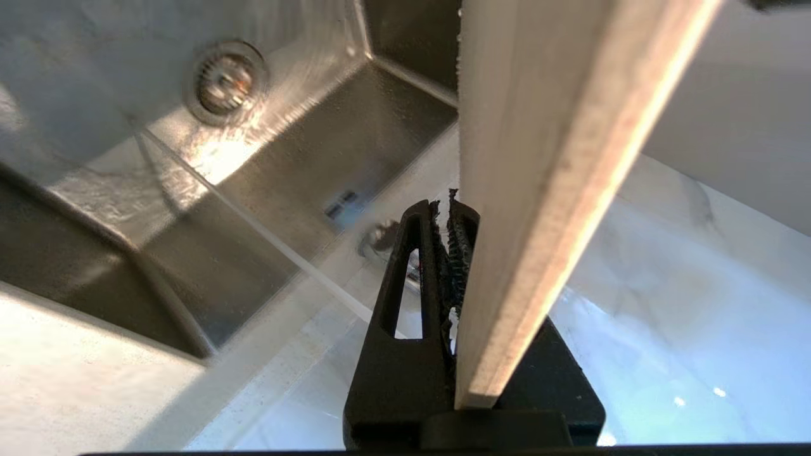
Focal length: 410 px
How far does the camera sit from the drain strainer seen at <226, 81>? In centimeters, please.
Approx. 52.3 cm
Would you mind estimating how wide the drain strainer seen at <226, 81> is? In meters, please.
Approx. 0.116 m
